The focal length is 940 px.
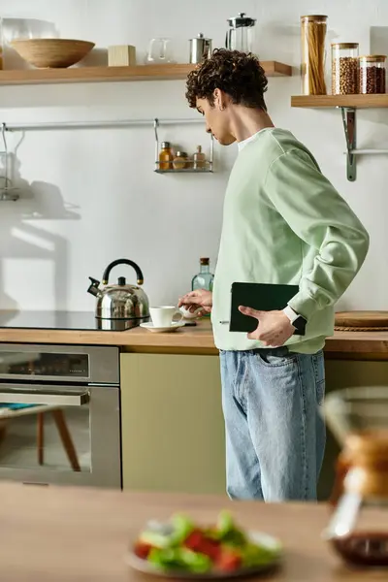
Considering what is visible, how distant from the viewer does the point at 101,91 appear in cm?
373

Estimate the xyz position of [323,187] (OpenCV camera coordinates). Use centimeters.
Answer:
(32, -26, 235)

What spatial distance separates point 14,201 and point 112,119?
529 millimetres

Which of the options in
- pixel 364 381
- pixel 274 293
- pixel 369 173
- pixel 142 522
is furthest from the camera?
pixel 369 173

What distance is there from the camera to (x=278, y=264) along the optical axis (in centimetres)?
242

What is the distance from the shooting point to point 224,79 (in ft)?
8.21

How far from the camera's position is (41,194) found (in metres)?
3.82

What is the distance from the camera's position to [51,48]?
359 centimetres

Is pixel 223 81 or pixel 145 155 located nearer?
pixel 223 81

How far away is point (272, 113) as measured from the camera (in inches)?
140

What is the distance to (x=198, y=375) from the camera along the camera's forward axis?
10.1 feet

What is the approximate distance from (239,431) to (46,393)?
86 centimetres

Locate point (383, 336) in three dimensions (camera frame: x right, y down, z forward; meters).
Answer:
(0.61, 0.14, 3.02)

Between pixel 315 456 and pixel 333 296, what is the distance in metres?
0.54

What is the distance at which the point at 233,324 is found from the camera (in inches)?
93.9

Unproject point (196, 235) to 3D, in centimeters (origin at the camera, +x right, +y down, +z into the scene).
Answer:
(1, -22, 369)

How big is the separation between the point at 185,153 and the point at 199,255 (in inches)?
15.7

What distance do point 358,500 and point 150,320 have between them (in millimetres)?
2323

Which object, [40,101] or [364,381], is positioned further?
[40,101]

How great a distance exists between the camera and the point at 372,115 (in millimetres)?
3477

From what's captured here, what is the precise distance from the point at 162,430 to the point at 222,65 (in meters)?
1.25

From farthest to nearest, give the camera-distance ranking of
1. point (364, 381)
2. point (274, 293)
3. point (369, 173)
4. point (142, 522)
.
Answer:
point (369, 173) → point (364, 381) → point (274, 293) → point (142, 522)
